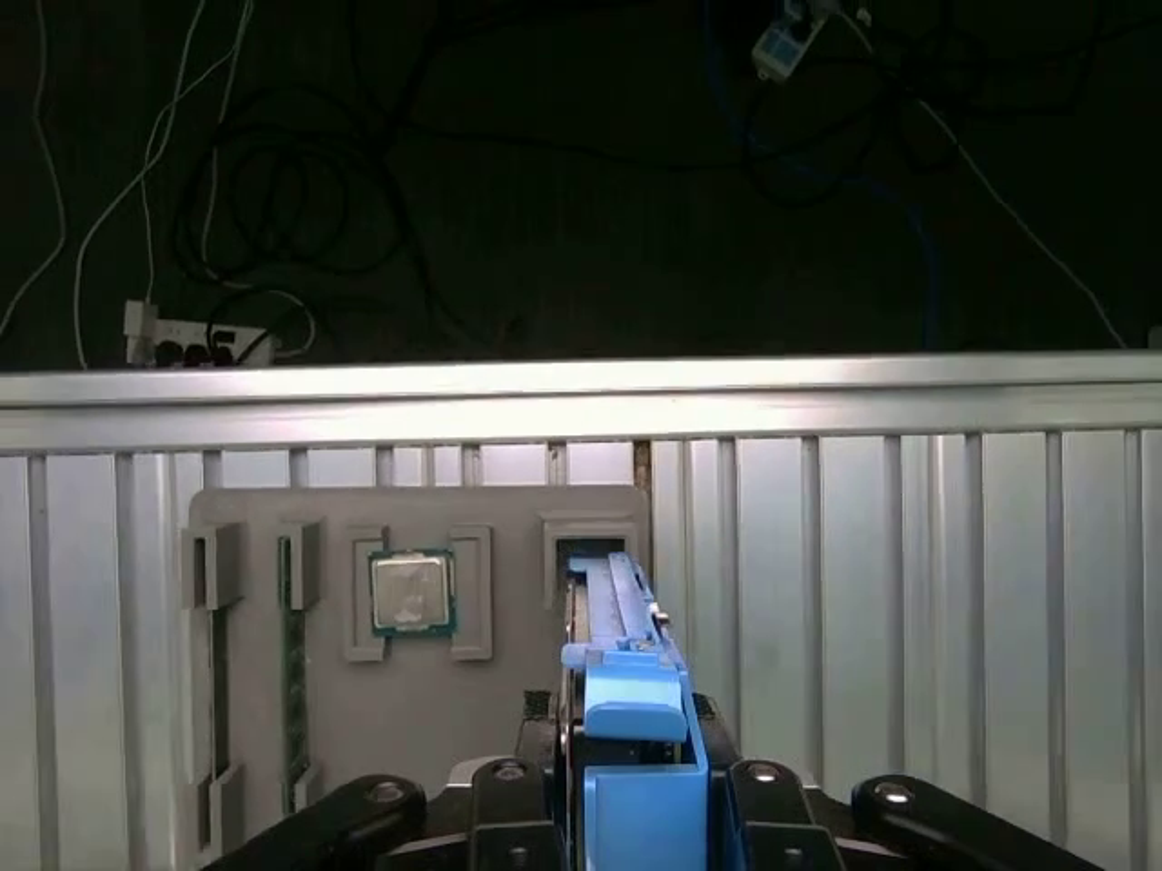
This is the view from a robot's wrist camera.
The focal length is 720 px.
Would you need to subtract from the grey holder plate at column 256, row 728's x-coordinate to reach the centre's x?
No
Sweeping a vertical line from the image's left edge toward its right, would it reach the processor chip at column 413, row 592 before the disk?
Yes
If the wrist rolled 180 degrees so the camera is upside down, would the disk show up to the left or right of the processor chip at column 413, row 592?
Left
Of two statements, 'the grey holder plate at column 256, row 728 is left of the centre' and 'the grey holder plate at column 256, row 728 is right of the centre', which is false, the first or the second?
The second
If the processor chip at column 413, row 592 were picked up and set down right beside the disk, would it have moved mostly toward the camera or away from the camera?
Toward the camera
